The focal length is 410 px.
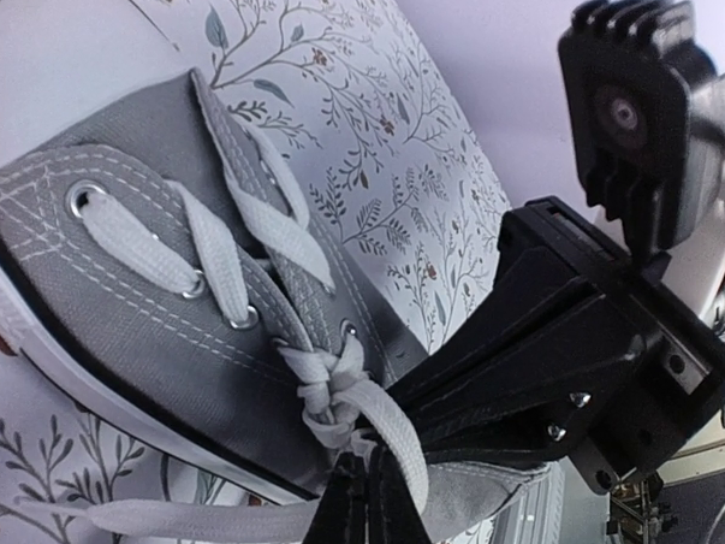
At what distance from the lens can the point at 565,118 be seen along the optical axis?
0.504 m

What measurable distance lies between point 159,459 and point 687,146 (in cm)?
14.9

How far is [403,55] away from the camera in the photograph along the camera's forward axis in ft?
1.286

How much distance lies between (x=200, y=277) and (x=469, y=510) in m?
0.133

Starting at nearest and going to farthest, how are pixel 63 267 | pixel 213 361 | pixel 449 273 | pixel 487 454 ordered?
pixel 63 267
pixel 213 361
pixel 487 454
pixel 449 273

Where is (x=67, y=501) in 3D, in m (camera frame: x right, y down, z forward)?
(-0.076, 0.060, 0.076)

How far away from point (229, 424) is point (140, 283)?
4.1 cm

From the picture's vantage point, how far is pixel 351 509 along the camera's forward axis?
0.226ft

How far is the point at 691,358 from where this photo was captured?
89 millimetres

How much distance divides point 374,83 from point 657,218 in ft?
0.905

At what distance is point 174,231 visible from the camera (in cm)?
8.3

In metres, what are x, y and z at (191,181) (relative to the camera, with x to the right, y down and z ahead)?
(-0.039, -0.021, 0.087)

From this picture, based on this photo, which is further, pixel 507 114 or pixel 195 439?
pixel 507 114

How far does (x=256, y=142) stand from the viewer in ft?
0.332

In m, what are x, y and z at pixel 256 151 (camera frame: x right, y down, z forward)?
(-0.027, -0.031, 0.100)

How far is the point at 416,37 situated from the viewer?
0.468m

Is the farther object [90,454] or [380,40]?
[380,40]

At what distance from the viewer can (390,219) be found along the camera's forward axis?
0.254m

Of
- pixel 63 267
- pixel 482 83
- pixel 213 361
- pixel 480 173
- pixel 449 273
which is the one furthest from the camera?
pixel 482 83

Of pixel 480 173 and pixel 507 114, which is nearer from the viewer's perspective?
pixel 480 173

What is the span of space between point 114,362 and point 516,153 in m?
0.588

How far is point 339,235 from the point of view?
0.206 metres

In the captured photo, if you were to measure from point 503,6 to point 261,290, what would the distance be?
0.544 m
